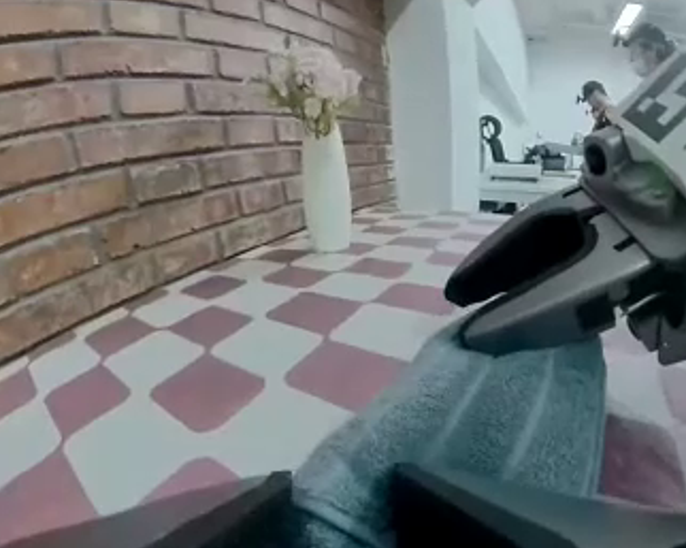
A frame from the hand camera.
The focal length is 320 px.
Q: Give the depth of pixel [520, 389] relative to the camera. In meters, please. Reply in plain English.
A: Looking through the camera, pixel [520, 389] is about 0.120 m away.
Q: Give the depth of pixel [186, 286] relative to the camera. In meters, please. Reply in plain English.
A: Looking through the camera, pixel [186, 286] is about 0.433 m away.
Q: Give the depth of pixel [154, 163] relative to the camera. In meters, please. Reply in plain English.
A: Looking through the camera, pixel [154, 163] is about 0.410 m away.
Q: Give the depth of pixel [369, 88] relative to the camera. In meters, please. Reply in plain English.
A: Looking through the camera, pixel [369, 88] is about 0.877 m away.
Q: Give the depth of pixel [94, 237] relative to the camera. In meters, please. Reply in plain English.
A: Looking through the camera, pixel [94, 237] is about 0.352 m away.
